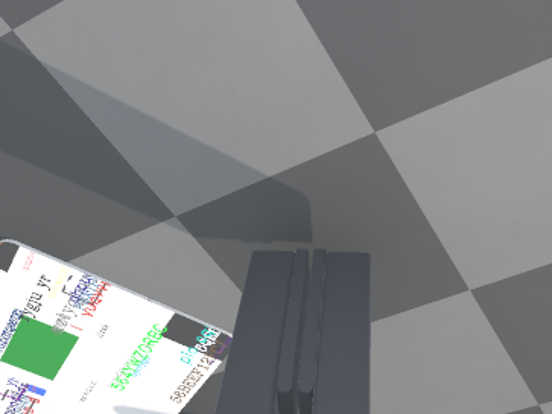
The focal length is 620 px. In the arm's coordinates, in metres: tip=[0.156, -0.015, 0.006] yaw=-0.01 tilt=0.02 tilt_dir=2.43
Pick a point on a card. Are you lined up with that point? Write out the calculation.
Card: pixel (81, 349)
Going straight down, the gripper lands at: (315, 247)
Gap right in the picture ≈ -0.055 m
Gap up in the picture ≈ -0.034 m
Picture right, in the arm's axes = (cos(yaw), sin(yaw)) = (cos(-0.01), sin(-0.01)) = (1.000, -0.010)
Picture up, in the arm's axes = (-sin(yaw), cos(yaw)) = (0.010, 1.000)
Move = gap right × picture right + gap up × picture up = -0.055 × (1.000, -0.010) + (-0.034) × (0.010, 1.000) = (-0.055, -0.033) m
New position = tip + move = (0.156, -0.015) + (-0.055, -0.033) = (0.101, -0.048) m
Length of the move = √((-0.055)² + (-0.033)²) = 0.064 m
Lined up (within 0.02 m)? 0.064 ≥ 0.02, so no
